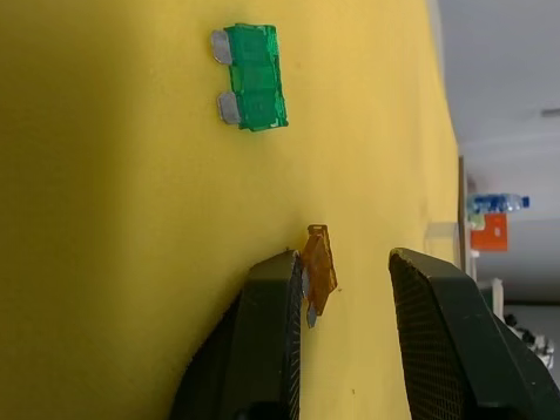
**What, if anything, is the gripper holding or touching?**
Its left finger appears to be touching a small orange fuse, but the jaws are open.

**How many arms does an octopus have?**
Eight arms

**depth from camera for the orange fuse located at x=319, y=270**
Approximately 10.6 cm.

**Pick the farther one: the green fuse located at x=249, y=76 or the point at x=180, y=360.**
The green fuse located at x=249, y=76, it's more distant.

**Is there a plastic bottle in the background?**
Yes, there is.

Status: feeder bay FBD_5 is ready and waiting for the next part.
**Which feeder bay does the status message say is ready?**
The feeder bay that is ready is FBD_5.

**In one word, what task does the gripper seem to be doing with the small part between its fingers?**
Grasping

